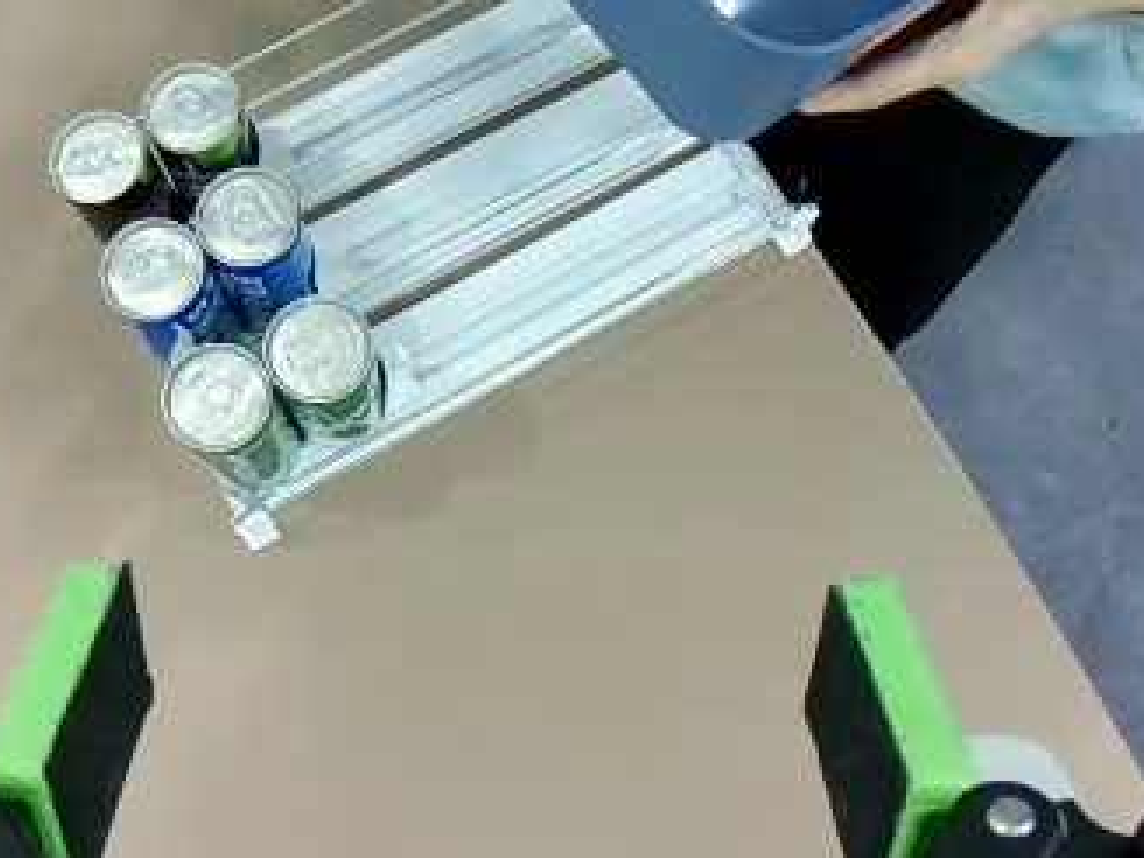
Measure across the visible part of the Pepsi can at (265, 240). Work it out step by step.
Real size ≈ 4.6 cm
Edges: (217, 266), (300, 222)
Size in the image = sqrt((300 - 217)^2 + (266 - 222)^2) = 94 px
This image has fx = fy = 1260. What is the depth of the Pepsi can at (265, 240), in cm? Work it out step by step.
Depth = focal length * real size / size in the image = 1260 * 4.6 / 94 = 61.7 cm
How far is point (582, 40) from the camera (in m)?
0.792
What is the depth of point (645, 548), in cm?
69.6
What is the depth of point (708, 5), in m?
0.441
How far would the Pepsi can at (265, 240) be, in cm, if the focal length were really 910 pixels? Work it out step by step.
Depth = focal length * real size / size in the image = 910 * 4.6 / 94 = 44.5 cm
